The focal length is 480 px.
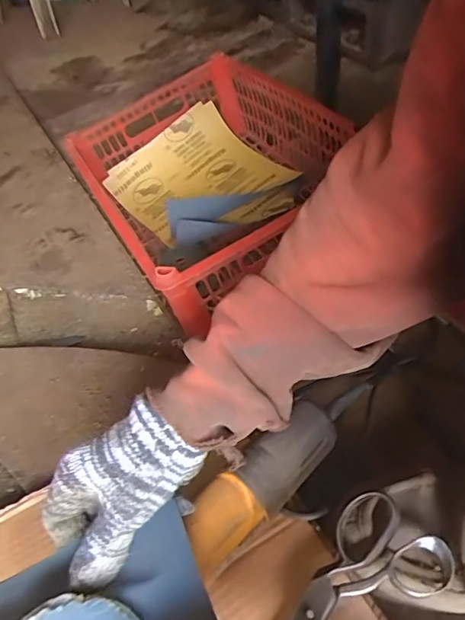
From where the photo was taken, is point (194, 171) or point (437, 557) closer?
point (437, 557)

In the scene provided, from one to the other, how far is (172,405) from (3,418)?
31.6cm

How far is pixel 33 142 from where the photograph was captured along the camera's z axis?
1009mm

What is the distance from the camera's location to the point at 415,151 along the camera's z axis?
0.258 metres

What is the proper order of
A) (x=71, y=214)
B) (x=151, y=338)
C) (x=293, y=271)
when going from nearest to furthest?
1. (x=293, y=271)
2. (x=151, y=338)
3. (x=71, y=214)

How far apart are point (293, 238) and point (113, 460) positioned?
196 mm

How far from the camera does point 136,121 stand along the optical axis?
809 mm

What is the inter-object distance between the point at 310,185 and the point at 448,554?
534 millimetres

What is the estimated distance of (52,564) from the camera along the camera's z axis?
343 mm

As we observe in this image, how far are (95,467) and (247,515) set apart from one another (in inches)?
5.17

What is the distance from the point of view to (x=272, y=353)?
1.080ft

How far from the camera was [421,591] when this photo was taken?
37.2cm

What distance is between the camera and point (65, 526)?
0.353m

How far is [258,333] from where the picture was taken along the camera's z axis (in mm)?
325

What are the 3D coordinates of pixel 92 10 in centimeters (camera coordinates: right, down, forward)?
(-57.8, -124.0, 198.2)

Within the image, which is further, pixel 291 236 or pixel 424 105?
pixel 291 236

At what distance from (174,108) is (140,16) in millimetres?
1237

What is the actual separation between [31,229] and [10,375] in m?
0.298

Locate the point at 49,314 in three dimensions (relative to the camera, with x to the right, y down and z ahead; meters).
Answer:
(-0.260, 0.007, 0.683)

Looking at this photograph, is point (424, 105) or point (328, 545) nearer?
point (424, 105)

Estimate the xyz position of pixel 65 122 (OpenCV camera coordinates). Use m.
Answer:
(-0.385, -0.434, 1.107)

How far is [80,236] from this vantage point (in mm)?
784

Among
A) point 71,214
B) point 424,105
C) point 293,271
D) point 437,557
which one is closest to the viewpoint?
point 424,105
